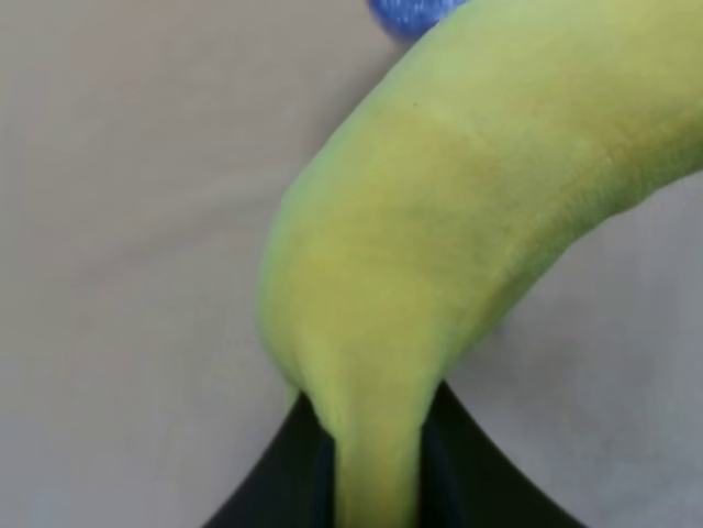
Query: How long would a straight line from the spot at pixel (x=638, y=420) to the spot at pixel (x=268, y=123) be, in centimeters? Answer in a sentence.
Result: A straight line from the spot at pixel (x=638, y=420) to the spot at pixel (x=268, y=123) would be 24 centimeters long.
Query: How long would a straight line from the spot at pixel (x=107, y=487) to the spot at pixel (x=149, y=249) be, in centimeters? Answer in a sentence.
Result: A straight line from the spot at pixel (x=107, y=487) to the spot at pixel (x=149, y=249) would be 14 centimeters long.
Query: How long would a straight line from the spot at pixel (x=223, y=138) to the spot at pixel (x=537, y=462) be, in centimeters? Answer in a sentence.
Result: A straight line from the spot at pixel (x=223, y=138) to the spot at pixel (x=537, y=462) would be 24 centimeters long.
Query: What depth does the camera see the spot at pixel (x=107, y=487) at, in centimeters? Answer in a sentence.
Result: Relative to the camera, the spot at pixel (x=107, y=487) sits at a depth of 40 centimeters.
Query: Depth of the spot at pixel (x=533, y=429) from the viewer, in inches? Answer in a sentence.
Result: The depth of the spot at pixel (x=533, y=429) is 13 inches.
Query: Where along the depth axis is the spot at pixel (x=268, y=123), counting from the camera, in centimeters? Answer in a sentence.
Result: From where the picture was taken, the spot at pixel (x=268, y=123) is about 37 centimeters away.
